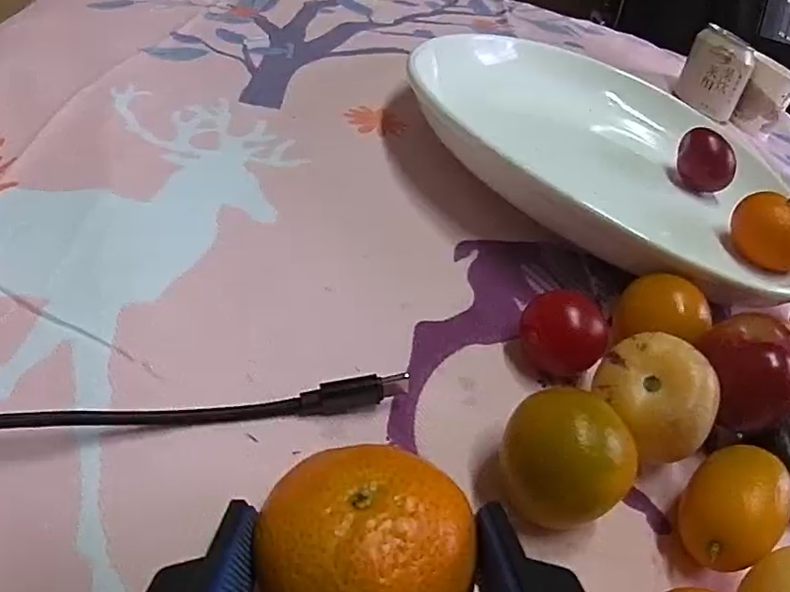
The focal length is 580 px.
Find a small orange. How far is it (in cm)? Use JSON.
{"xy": [364, 547], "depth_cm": 9.8}
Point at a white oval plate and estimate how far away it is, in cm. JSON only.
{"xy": [563, 134], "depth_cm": 31.0}
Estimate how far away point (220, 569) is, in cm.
9.4
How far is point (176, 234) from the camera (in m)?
0.20
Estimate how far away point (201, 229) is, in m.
0.20
